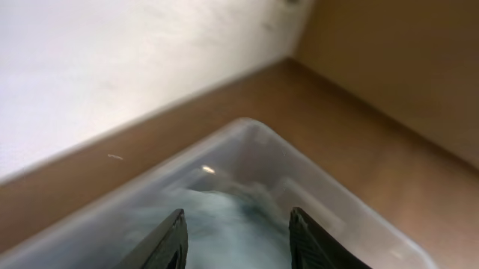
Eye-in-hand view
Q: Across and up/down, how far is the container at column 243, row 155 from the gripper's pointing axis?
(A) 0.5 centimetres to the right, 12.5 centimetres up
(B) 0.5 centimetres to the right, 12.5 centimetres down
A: (B)
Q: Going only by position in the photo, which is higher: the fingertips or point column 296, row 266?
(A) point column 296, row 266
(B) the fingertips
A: (B)
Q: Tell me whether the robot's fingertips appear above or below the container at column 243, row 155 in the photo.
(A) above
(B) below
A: (B)
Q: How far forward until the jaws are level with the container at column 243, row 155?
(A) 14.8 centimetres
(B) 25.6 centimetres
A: (B)
